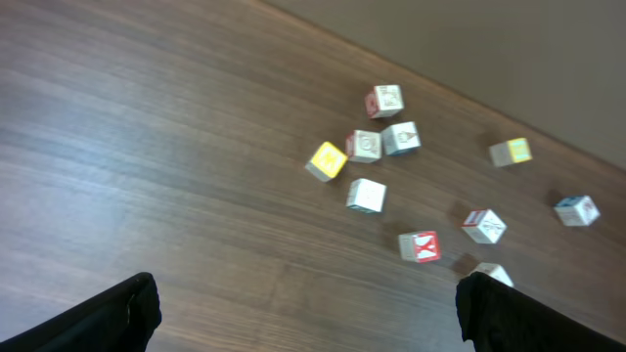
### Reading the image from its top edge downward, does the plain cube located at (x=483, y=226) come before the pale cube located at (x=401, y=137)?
no

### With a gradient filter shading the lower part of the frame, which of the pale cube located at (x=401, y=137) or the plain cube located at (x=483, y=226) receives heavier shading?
the plain cube

